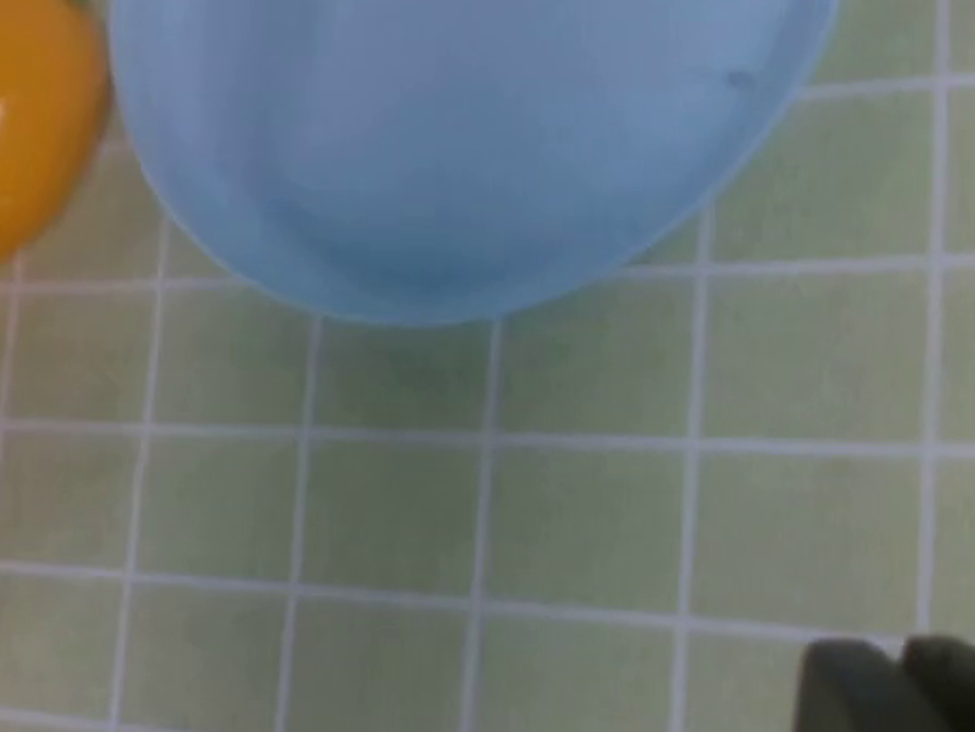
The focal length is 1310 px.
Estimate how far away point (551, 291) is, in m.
0.298
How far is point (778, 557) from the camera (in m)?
0.286
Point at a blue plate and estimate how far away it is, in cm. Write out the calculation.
Position in the image: (404, 137)
Opposite edges: (131, 138), (761, 138)
Span in the image = 761 − 131 = 630 px
Real span ≈ 16.0 cm
Distance = focal length × real span / span in the image = 1310 × 16.0 / 630 = 33.3 cm
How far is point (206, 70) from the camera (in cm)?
35.0
